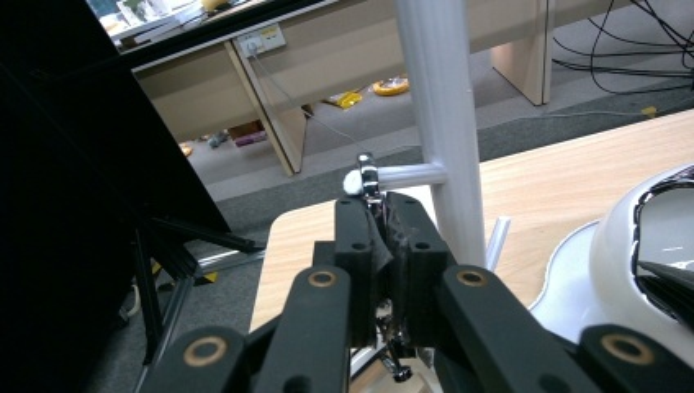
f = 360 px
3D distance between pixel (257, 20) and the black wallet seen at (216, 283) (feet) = can't see any black wallet
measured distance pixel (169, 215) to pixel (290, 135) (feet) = 2.9
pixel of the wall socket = (262, 40)
